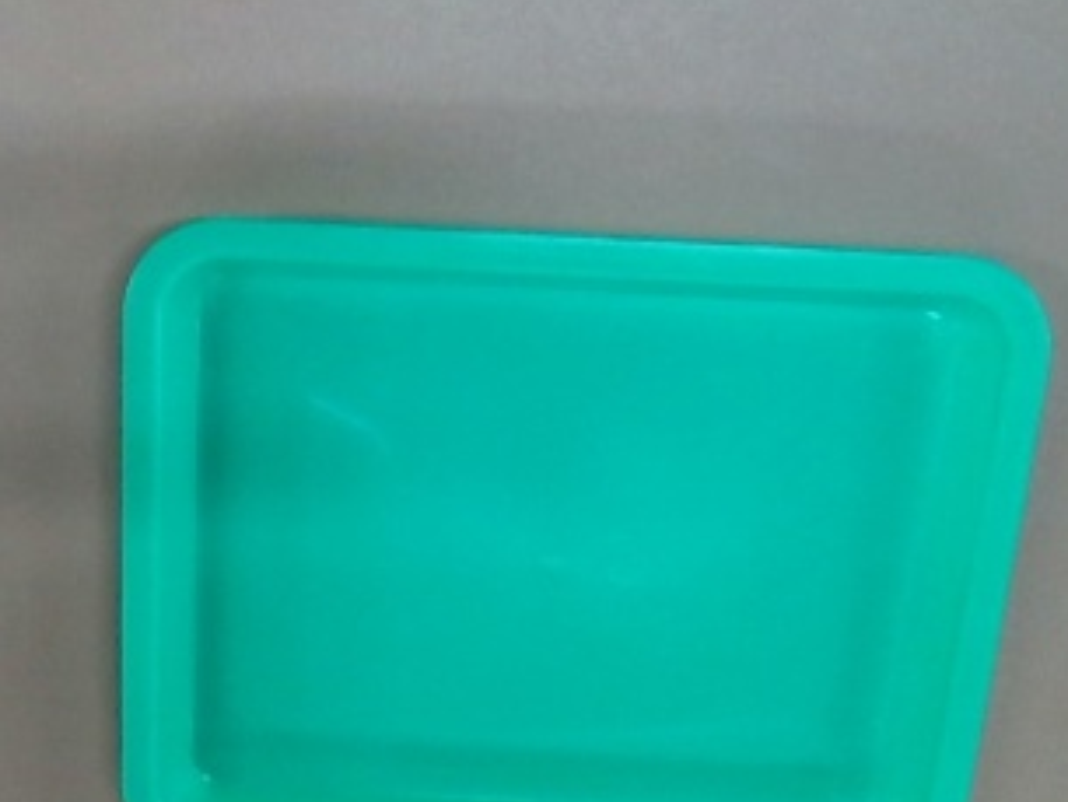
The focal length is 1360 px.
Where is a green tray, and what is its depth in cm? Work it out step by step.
Position in the image: (565, 565)
Edges: (124, 541), (1005, 586)
Size in the image = sqrt((1005 - 124)^2 + (586 - 541)^2) = 882 px
Actual size ≈ 33.2 cm
Distance from the camera = focal length * actual size / size in the image = 1360 * 33.2 / 882 = 51.2 cm
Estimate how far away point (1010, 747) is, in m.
0.547
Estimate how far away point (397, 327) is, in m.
0.514
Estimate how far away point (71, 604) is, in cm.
55.0
